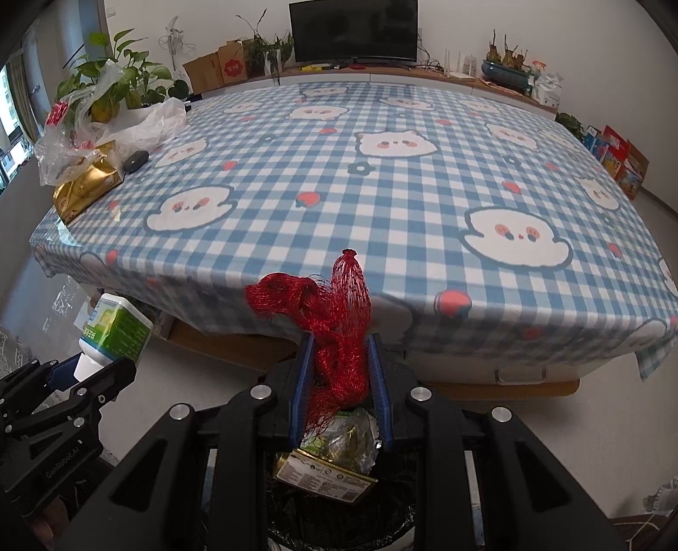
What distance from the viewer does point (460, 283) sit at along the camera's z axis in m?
0.18

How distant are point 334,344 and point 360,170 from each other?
0.683 feet

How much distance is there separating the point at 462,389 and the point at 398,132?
42.4cm

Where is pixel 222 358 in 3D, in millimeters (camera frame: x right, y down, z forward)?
(-227, 160, 468)

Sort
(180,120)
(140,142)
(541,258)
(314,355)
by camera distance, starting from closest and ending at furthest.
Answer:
(314,355) → (541,258) → (140,142) → (180,120)

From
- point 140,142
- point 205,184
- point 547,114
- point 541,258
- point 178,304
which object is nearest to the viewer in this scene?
point 541,258

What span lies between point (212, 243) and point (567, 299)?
0.31m

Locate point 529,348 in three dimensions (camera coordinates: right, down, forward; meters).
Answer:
(0.168, 0.064, 0.188)

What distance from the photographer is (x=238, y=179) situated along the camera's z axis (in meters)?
0.28

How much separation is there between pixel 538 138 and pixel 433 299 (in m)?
0.46

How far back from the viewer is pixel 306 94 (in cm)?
48.4

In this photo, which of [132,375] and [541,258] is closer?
[132,375]

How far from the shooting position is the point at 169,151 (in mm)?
375

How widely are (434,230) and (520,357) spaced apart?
0.15m

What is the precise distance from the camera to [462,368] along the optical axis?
0.34 meters

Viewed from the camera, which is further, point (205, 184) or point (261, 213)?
point (205, 184)

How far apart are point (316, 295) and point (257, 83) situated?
1.72 meters

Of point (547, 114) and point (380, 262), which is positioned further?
point (547, 114)

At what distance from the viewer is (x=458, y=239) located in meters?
0.20

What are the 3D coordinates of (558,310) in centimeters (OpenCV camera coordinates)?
(16.9, 2.7, 15.5)

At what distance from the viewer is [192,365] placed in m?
0.61

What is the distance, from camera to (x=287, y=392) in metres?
0.07

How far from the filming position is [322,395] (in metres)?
0.11
